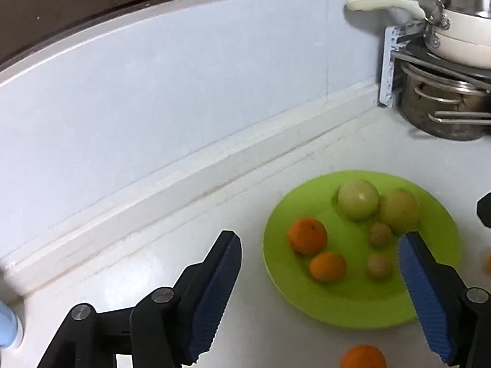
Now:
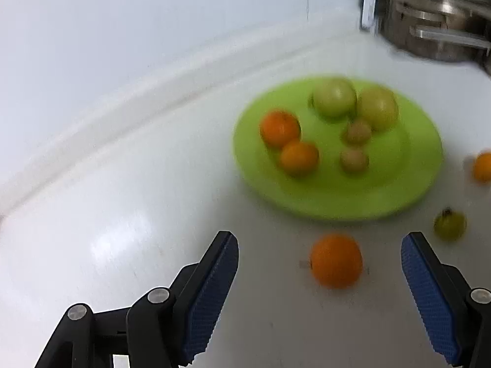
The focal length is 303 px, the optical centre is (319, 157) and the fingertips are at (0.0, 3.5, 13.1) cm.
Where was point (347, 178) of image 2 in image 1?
[373, 285]
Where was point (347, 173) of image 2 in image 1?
[372, 280]
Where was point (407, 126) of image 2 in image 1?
[427, 224]
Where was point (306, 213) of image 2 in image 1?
[336, 323]
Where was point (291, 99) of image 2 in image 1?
[315, 196]
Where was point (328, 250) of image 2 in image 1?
[356, 357]
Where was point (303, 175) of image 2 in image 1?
[331, 285]
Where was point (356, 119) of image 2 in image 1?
[379, 223]
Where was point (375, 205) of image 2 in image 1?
[399, 309]
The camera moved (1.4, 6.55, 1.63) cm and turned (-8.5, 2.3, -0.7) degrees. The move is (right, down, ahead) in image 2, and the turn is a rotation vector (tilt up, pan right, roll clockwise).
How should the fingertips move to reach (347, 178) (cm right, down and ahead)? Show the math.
Match in image 1: (373, 285)
Lens distortion: too large to triangulate
Depth by eye: about 29.3 cm
Right of the camera = (x - centre x) * depth / focal length = (347 - 319) * 29.3 / 303 = 2.7 cm
Down from the camera = (y - centre y) * depth / focal length = (178 - 157) * 29.3 / 303 = 2.0 cm
From the fingertips = (right, down, depth) - fingertips = (2.7, 2.0, 29.3) - (0.0, 3.5, 13.1) = (2.7, -1.5, 16.2) cm
Between the fingers? no
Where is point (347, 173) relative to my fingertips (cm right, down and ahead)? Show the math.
Match in image 1: (372, 280)
Lens distortion: too large to triangulate
Depth by eye: about 29.6 cm
Right of the camera = (x - centre x) * depth / focal length = (347 - 319) * 29.6 / 303 = 2.7 cm
Down from the camera = (y - centre y) * depth / focal length = (173 - 157) * 29.6 / 303 = 1.6 cm
From the fingertips = (right, down, depth) - fingertips = (2.7, 1.6, 29.6) - (0.0, 3.5, 13.1) = (2.7, -1.9, 16.5) cm
Between the fingers? no
